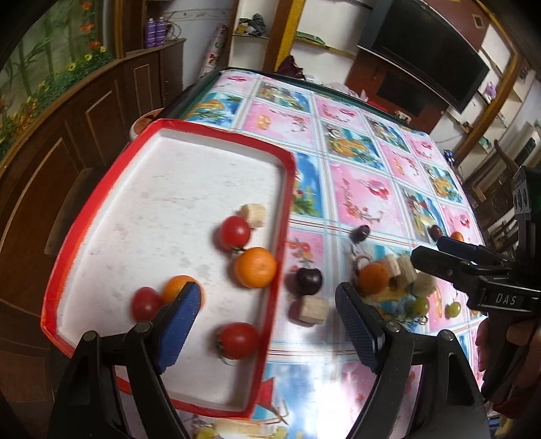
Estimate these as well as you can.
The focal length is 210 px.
the spot at pixel x=397, y=235 further from lens than the spot at pixel x=330, y=355
(A) No
(B) Yes
B
Straight-line distance, the spot at pixel x=383, y=182 to the spot at pixel x=397, y=235?
(A) 13.8 in
(B) 2.4 in
(C) 7.7 in
(D) 4.3 in
D
Please report the distance between the lens and the spot at pixel x=120, y=211.
(A) 15.8 in
(B) 75.8 in
(C) 34.6 in
(D) 7.2 in
D
Please report the distance between the lens and the spot at pixel x=271, y=168.
(A) 10.7 in
(B) 22.7 in
A
how far away is the spot at pixel x=250, y=87 from the camera in this shot
(A) 7.9 in
(B) 15.7 in
B
Depth-wise, which is further back, the spot at pixel x=291, y=238 or the spot at pixel x=383, y=182?
(A) the spot at pixel x=383, y=182
(B) the spot at pixel x=291, y=238
A
